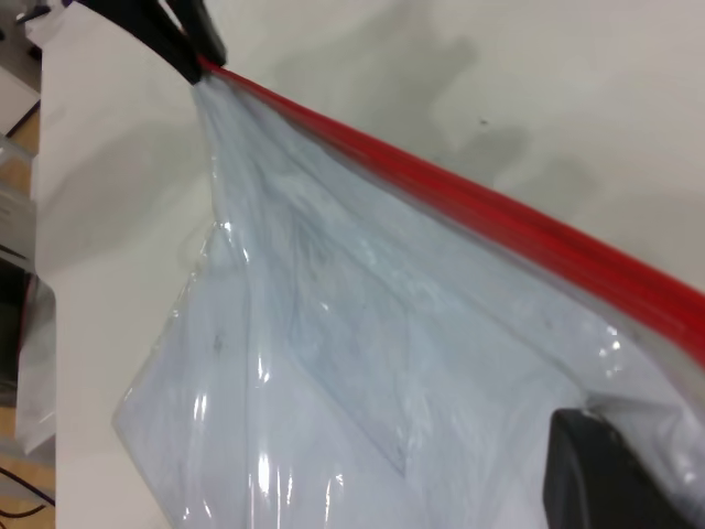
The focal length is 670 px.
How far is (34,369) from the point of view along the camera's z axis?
1.098 meters

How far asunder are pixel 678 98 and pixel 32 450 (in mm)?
1010

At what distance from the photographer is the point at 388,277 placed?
286mm

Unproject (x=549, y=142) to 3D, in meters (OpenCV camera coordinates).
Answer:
(0.085, -0.053, 0.282)

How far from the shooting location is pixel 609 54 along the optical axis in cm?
28.4

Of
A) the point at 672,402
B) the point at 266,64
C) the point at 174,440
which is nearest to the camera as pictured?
the point at 672,402

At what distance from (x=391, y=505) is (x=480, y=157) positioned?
0.154 meters

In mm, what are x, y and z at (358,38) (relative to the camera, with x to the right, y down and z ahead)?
(7, -136, 396)

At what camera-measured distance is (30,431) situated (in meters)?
1.026

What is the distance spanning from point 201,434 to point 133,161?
0.818 ft

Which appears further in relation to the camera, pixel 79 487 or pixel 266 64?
pixel 266 64

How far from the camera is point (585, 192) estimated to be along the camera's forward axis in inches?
10.30

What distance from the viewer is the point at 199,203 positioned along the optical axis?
421 millimetres

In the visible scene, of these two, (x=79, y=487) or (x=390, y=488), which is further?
(x=79, y=487)

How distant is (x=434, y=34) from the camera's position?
356 millimetres

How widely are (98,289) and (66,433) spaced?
9.7 cm

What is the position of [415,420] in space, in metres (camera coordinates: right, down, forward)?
(0.026, 0.057, 0.252)

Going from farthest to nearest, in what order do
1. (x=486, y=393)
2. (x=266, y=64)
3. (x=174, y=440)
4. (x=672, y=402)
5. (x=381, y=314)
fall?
1. (x=266, y=64)
2. (x=174, y=440)
3. (x=381, y=314)
4. (x=486, y=393)
5. (x=672, y=402)

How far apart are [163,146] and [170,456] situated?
23.5cm

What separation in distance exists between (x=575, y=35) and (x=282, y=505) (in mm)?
239

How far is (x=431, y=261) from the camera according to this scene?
275 millimetres

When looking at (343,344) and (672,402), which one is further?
(343,344)

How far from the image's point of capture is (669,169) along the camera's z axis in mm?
246
